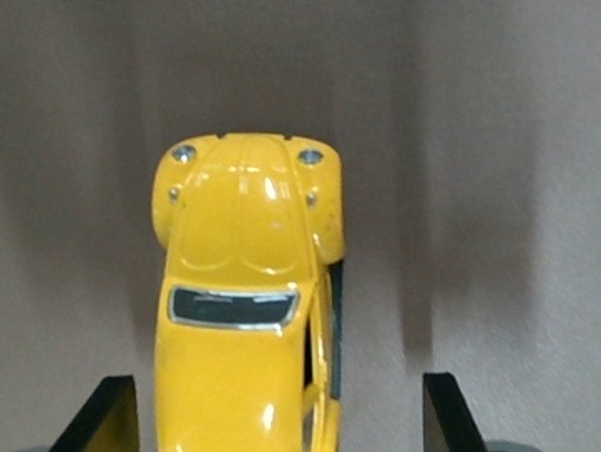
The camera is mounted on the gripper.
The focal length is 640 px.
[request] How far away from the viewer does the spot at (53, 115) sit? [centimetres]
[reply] 17.0 centimetres
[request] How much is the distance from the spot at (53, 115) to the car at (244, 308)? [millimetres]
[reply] 79 millimetres
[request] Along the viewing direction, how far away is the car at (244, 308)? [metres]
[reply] 0.136 metres
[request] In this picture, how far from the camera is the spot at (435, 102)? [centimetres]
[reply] 15.9 centimetres
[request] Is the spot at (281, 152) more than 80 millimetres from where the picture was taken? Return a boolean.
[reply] True
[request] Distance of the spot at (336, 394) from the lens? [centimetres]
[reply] 15.5 centimetres
